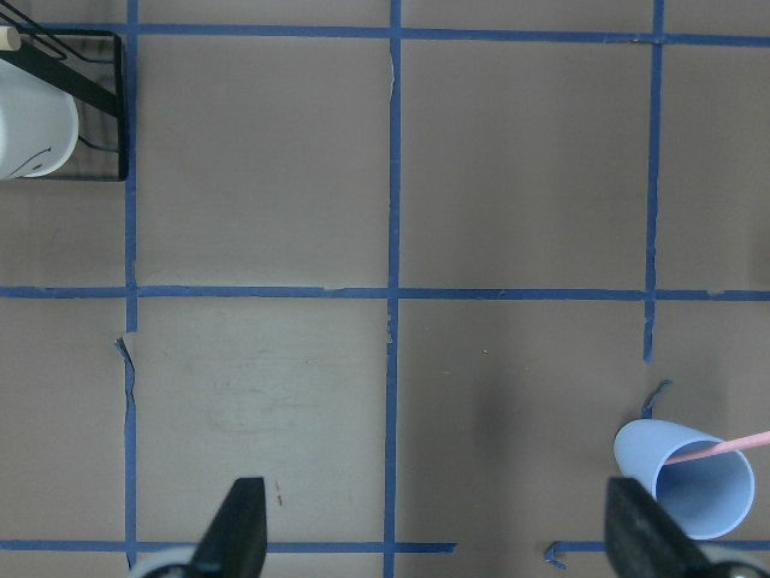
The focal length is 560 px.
From fingertips to the cup at 688,481, what's the distance? Reply in plain English.
Answer:
Measured from the fingertips, the cup at 688,481 is 42.0 cm away.
